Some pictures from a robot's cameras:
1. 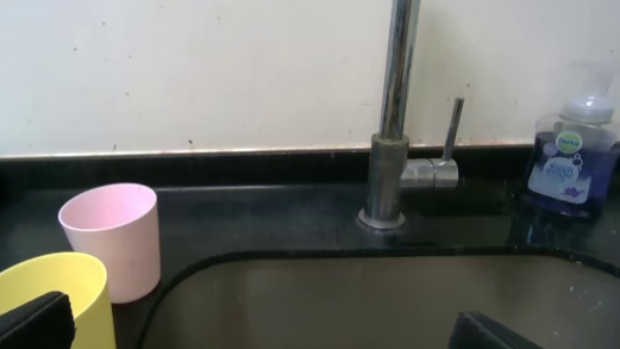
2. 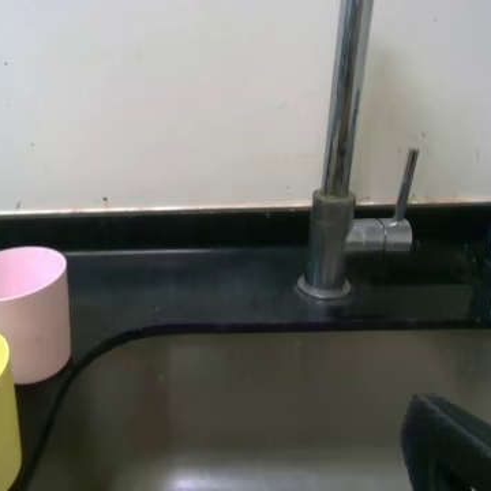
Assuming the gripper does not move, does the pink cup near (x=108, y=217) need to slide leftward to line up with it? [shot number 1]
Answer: no
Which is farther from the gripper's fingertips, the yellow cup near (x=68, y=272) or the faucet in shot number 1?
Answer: faucet
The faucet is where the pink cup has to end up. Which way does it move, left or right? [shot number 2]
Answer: right
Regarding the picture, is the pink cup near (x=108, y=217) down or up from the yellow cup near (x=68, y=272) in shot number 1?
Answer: up
